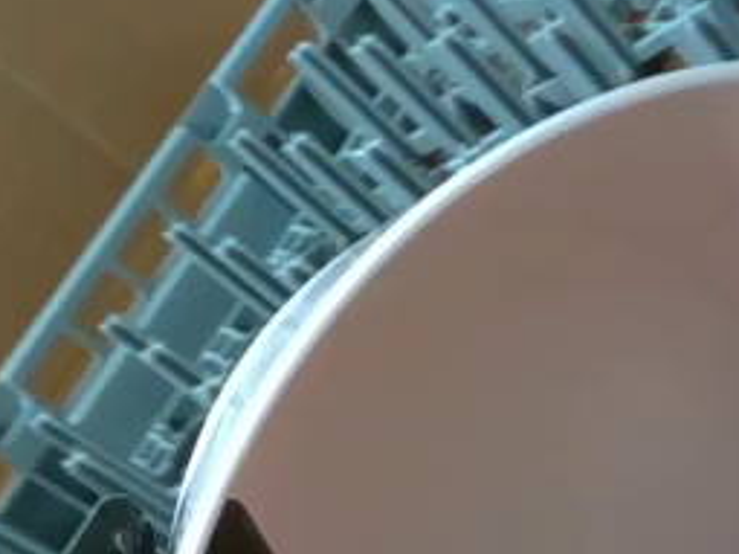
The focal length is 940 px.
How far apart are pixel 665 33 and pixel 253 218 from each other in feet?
0.691

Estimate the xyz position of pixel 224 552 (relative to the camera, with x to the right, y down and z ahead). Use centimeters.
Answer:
(-1.2, 2.3, 8.0)

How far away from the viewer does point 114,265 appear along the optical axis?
0.463 metres

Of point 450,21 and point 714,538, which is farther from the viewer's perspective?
point 450,21

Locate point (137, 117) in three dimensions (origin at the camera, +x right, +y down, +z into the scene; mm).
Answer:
(-160, -111, 635)

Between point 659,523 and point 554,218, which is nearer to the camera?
point 554,218

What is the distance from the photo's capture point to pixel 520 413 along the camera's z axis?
0.144 meters

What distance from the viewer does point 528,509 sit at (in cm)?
14.9

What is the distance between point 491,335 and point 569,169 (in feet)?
0.093

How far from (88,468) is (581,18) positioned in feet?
1.014

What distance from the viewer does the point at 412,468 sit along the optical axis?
137 mm

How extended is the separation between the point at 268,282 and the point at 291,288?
0.013m

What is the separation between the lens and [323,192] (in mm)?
496

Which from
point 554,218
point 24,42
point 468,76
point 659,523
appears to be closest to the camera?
point 554,218

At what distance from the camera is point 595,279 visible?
0.137m

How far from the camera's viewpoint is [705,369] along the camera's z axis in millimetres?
150

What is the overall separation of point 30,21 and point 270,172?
0.727ft

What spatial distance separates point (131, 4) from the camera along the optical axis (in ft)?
2.025

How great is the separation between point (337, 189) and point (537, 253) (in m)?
0.356

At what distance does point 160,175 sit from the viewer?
46.9cm

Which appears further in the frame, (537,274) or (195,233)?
(195,233)

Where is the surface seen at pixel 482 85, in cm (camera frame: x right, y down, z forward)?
(5.0, -9.0, 45.6)

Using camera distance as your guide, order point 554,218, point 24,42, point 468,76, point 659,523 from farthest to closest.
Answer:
point 24,42 > point 468,76 > point 659,523 > point 554,218
